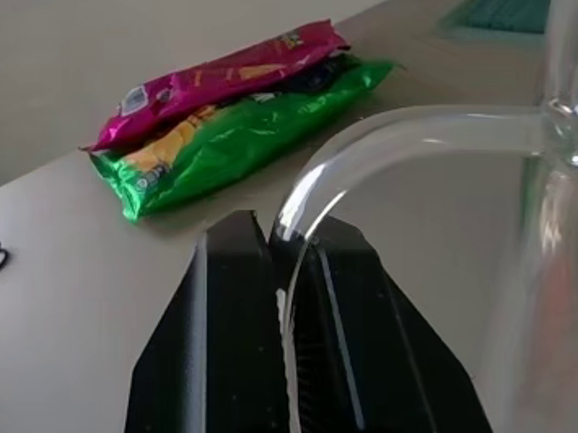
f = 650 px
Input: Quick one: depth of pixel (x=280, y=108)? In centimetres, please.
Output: Estimated at 42 cm.
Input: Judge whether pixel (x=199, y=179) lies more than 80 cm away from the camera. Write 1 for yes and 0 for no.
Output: 0
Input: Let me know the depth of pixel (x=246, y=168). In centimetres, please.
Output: Close to 41 cm.
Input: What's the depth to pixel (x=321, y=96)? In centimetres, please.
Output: About 42 cm from the camera.
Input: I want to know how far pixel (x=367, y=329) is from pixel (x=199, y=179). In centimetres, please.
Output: About 33 cm, straight-line.
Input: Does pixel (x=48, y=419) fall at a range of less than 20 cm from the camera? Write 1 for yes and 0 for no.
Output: 0
